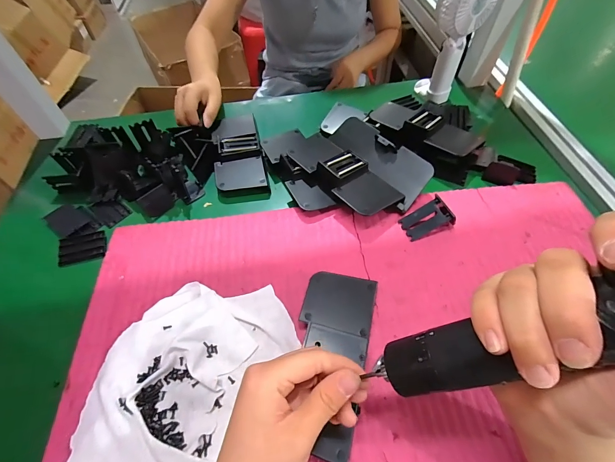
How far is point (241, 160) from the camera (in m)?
0.47
